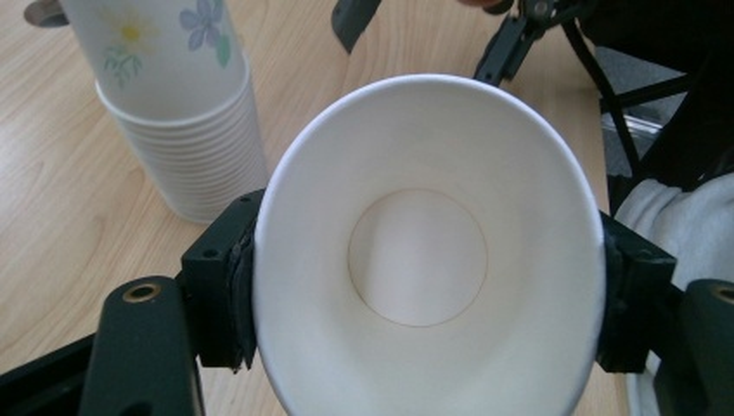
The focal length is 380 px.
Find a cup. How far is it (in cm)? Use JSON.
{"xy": [423, 260], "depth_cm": 11.6}
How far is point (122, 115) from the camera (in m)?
0.172
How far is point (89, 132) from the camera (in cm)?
27.9
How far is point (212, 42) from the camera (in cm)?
15.9
